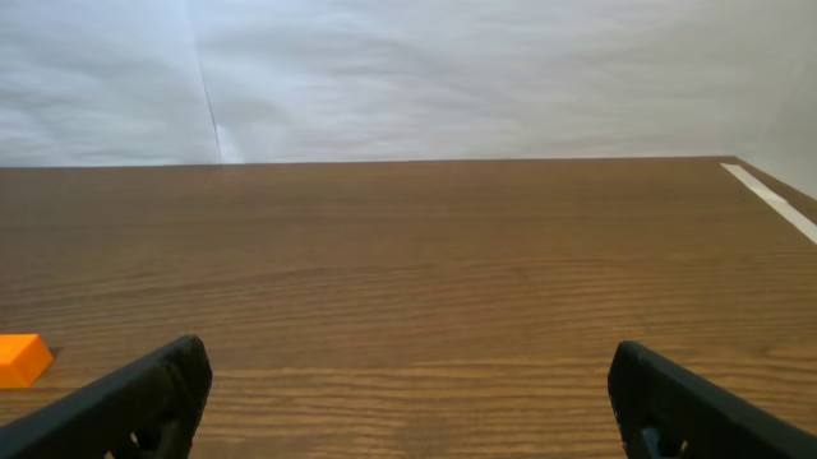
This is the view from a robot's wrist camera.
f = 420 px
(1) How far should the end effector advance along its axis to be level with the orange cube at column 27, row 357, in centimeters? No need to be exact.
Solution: 14 cm
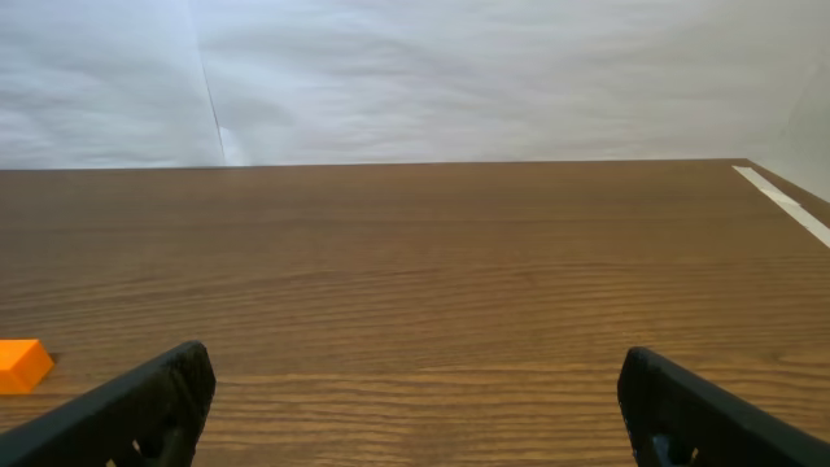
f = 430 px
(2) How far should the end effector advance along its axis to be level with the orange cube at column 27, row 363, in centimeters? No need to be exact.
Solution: 14 cm
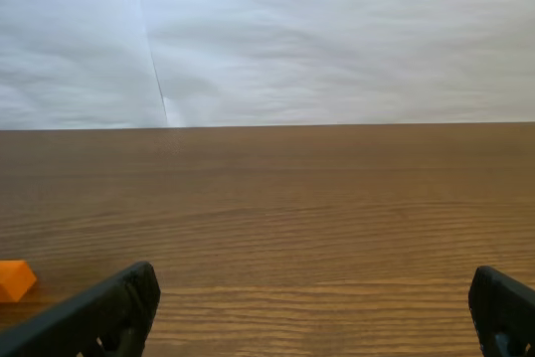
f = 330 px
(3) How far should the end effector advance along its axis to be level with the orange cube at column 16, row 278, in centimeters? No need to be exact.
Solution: 14 cm
